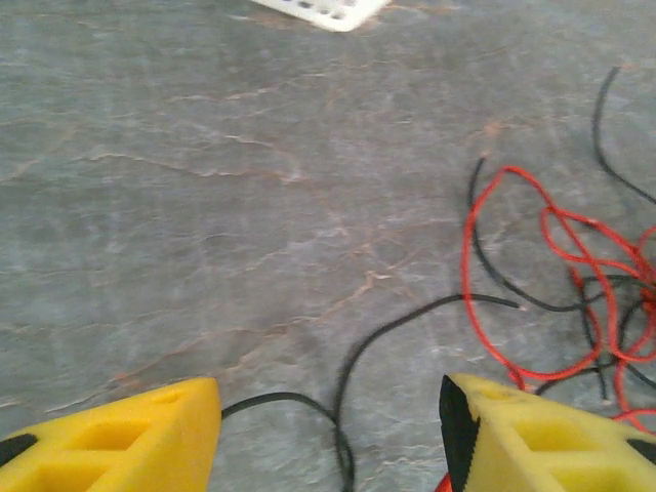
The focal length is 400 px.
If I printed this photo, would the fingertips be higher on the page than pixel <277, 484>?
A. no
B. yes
B
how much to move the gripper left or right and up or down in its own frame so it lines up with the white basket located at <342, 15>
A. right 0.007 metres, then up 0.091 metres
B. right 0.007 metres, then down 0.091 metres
A
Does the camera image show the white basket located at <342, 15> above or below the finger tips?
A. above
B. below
A
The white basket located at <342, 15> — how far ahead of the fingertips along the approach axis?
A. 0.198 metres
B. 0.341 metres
A
